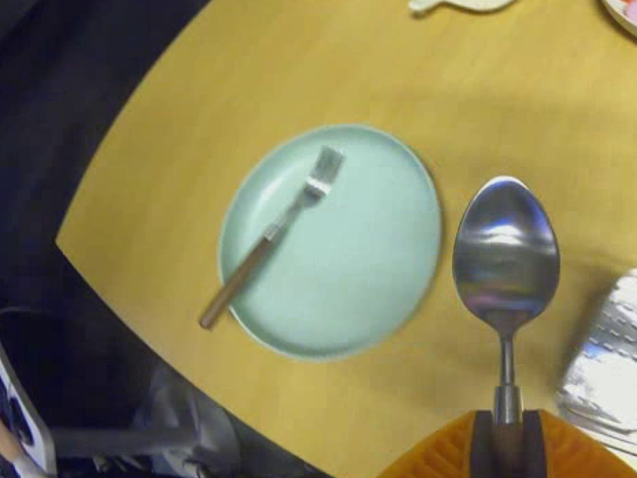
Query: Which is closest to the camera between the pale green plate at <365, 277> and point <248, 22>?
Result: pale green plate at <365, 277>
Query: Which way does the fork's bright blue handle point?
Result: The fork's handle is brown, not bright blue, and it points toward the lower left.
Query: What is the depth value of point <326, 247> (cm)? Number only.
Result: 38.5
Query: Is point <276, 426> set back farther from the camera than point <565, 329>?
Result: Yes
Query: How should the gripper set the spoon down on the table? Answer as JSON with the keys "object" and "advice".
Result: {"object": "spoon", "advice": "Keep a firm hold on the handle, lower it slowly to a clear spot on the table, and let go only once it is resting there."}
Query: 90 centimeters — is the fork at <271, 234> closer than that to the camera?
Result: Yes
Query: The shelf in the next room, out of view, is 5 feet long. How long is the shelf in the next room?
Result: The shelf in the next room is 5 feet long.
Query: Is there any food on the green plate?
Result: No, there's no food on it.
